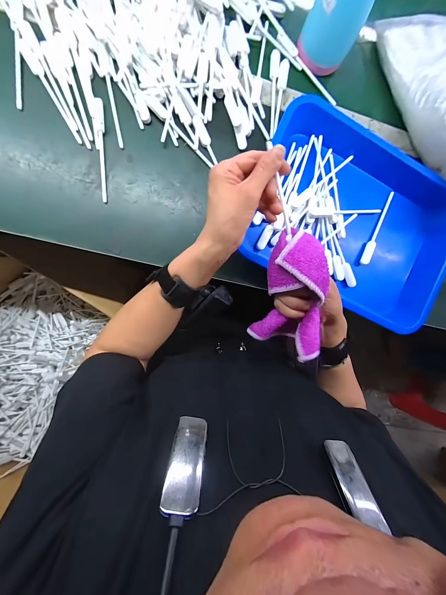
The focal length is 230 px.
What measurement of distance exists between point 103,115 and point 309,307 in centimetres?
40.5

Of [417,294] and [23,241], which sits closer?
[417,294]

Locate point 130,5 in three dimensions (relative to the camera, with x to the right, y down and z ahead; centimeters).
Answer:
(-12.8, -40.2, 31.6)

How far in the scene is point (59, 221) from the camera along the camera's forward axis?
351 mm

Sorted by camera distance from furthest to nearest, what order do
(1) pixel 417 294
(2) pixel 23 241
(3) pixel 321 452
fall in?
1. (2) pixel 23 241
2. (1) pixel 417 294
3. (3) pixel 321 452

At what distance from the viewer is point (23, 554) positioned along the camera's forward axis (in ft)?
0.47

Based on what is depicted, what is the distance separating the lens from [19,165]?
33.2cm

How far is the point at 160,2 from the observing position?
0.31 metres

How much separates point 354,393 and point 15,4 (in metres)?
0.75

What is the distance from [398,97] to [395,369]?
1.17 m

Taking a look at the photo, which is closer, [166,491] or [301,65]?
[166,491]

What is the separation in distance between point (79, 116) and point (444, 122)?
54.6 centimetres

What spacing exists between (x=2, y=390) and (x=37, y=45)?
30.46 inches

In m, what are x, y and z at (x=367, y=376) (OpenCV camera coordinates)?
(0.802, 0.439, 1.276)

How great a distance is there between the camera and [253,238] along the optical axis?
15.07 inches

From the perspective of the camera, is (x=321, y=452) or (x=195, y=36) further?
(x=195, y=36)

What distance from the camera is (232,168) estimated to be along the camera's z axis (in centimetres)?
24.8

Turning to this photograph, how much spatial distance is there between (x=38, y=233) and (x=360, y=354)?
1.44 meters

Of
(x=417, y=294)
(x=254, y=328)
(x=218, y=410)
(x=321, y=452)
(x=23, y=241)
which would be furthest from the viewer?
(x=23, y=241)

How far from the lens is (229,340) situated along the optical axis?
15.05 inches

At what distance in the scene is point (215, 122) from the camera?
362mm

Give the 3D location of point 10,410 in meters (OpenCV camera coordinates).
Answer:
(-0.605, 0.320, 0.653)

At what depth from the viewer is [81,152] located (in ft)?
1.12
